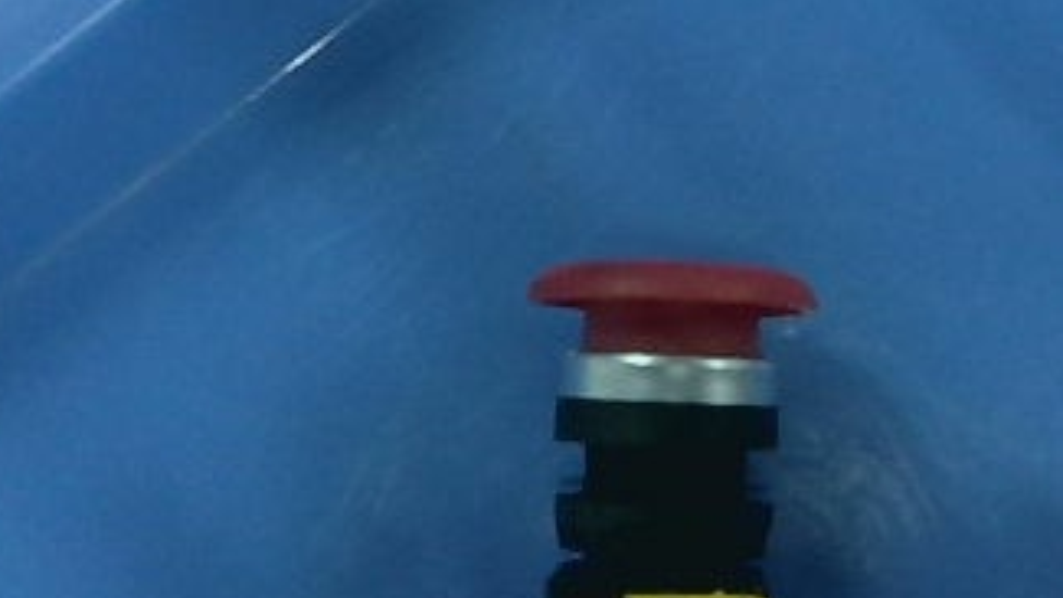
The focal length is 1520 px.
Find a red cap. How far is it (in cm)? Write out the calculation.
Location: (649, 305)
Edges: (580, 308), (812, 308)
Apparent size = 812 - 580 = 232 px
Physical size ≈ 3.0 cm
Depth = focal length · physical size / apparent size = 1520 · 3.0 / 232 = 19.7 cm
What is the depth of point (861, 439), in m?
0.216
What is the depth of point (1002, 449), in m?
0.215
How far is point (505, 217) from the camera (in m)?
0.225
